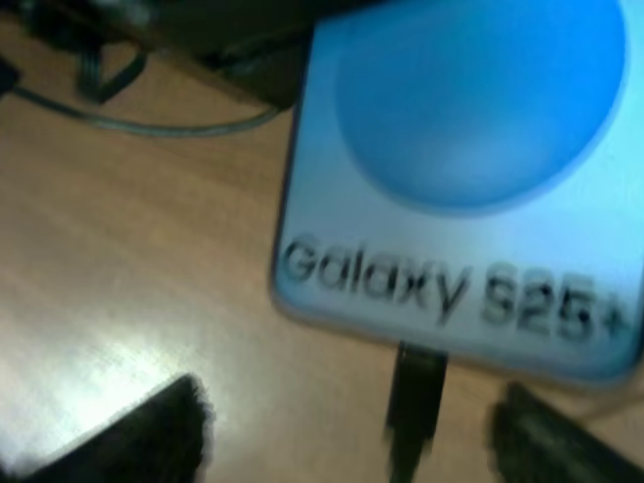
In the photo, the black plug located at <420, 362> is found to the right of the gripper.
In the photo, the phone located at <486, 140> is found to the right of the gripper.
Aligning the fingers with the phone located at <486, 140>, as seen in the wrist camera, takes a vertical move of 0.05 metres up.
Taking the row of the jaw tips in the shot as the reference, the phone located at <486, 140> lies above it.
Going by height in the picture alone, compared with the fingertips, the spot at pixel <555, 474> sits lower.
